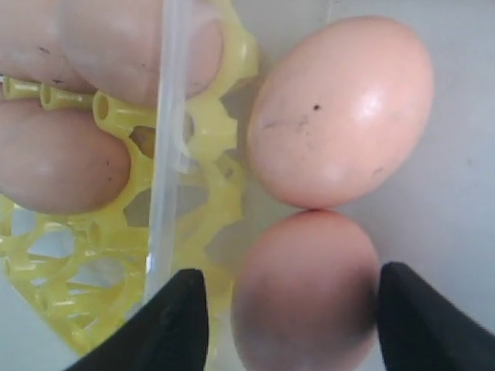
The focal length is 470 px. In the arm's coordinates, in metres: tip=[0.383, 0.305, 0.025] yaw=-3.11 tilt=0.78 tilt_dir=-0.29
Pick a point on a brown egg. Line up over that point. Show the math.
Brown egg: at (111, 44)
Spot straight below the gripper: (291, 301)
Gap right in the image ≈ -0.056 m
Gap up in the image ≈ 0.066 m
Image right, in the arm's axes = (cos(yaw), sin(yaw)) = (cos(-3.11), sin(-3.11)) = (-1.000, -0.032)
Image up, in the arm's axes = (-sin(yaw), cos(yaw)) = (0.032, -1.000)
Move = gap right × image right + gap up × image up = -0.056 × (-1.000, -0.032) + 0.066 × (0.032, -1.000) = (0.058, -0.064) m
Target = tip + move = (0.383, 0.305) + (0.058, -0.064) = (0.441, 0.241) m
Distance to move = √(0.058² + (-0.064)²) = 0.086 m
Lined up to begin with (within 0.02 m)? 0.086 ≥ 0.02, so no
